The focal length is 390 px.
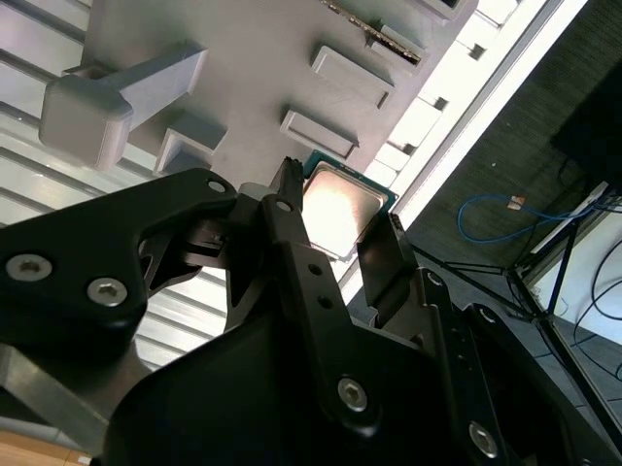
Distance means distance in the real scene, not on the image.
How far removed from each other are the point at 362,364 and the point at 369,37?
0.769 feet

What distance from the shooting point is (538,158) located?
1.178m

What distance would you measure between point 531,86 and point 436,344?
1.221m

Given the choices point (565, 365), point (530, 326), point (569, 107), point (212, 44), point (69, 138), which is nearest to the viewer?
point (69, 138)

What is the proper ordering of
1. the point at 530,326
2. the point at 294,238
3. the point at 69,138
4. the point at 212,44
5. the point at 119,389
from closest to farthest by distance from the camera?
the point at 119,389 → the point at 294,238 → the point at 69,138 → the point at 212,44 → the point at 530,326

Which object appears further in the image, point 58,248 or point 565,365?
point 565,365

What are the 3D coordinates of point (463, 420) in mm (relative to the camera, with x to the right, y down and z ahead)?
(28, 34, 69)

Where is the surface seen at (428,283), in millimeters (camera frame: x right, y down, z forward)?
(35, 16, 114)

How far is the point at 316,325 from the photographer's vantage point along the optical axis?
0.239 ft

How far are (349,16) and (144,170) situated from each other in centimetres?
20.1

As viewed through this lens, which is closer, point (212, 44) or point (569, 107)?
point (212, 44)

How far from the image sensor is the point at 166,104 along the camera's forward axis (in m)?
0.233

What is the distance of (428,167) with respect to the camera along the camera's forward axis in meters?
0.306

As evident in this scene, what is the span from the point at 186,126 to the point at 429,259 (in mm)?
1159

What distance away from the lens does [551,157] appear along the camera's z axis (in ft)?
3.849

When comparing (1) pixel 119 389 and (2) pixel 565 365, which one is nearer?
(1) pixel 119 389

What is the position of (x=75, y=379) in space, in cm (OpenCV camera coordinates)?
(-3.7, 2.4, 6.0)

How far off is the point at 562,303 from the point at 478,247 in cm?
33.2

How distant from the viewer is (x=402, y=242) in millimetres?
136

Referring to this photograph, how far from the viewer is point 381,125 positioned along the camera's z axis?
0.926 ft

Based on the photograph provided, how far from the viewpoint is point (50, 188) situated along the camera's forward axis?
0.330 m

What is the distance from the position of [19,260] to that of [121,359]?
23 mm

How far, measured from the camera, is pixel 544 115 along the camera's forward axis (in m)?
1.105
